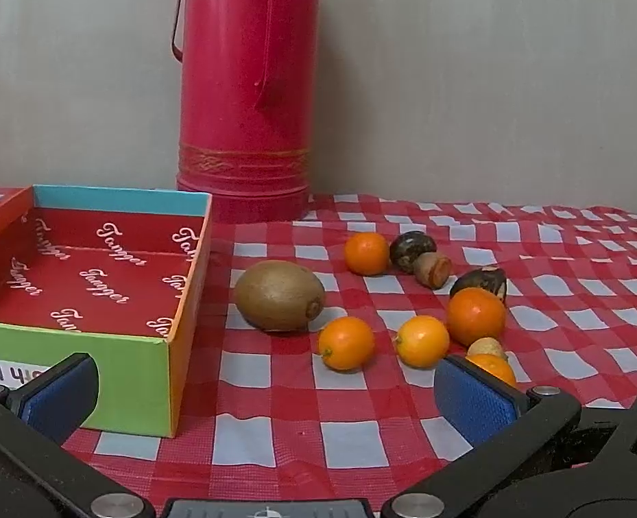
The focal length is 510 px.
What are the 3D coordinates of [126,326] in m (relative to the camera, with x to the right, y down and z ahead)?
(-0.128, 0.047, 0.324)

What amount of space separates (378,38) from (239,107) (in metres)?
0.254

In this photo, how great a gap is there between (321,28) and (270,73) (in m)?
0.210

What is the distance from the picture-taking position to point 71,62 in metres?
0.592

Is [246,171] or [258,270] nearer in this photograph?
[258,270]

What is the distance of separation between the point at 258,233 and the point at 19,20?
0.460 meters

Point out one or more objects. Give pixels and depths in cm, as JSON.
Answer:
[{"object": "tall pink-red thermos flask", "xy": [247, 55], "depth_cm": 46.9}, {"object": "colourful open box", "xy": [48, 303], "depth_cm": 33.5}, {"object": "brown kiwi", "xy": [280, 296], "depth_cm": 33.1}]

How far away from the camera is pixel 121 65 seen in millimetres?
604

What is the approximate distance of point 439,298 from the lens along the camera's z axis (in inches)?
16.61

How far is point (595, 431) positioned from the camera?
87mm

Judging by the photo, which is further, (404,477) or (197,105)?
(197,105)

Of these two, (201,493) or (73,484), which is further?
(201,493)

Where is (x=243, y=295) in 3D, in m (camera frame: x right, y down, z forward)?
(-0.050, 0.024, 0.339)

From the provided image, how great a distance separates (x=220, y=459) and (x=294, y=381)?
0.079 meters

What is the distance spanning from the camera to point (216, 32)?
18.45 inches

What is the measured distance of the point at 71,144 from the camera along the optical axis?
63.2 cm

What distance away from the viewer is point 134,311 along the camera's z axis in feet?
1.135

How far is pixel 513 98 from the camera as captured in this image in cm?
67.9
